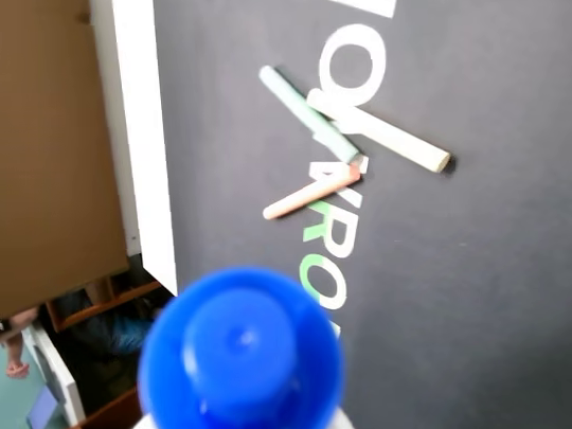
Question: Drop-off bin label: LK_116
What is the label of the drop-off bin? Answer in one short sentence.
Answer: The drop-off bin label is LK_116.

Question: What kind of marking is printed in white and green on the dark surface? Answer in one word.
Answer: Letters

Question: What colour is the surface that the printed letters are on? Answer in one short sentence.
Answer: The surface is dark grey.

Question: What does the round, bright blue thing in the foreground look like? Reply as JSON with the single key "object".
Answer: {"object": "cap"}

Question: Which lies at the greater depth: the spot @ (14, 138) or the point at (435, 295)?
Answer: The spot @ (14, 138)

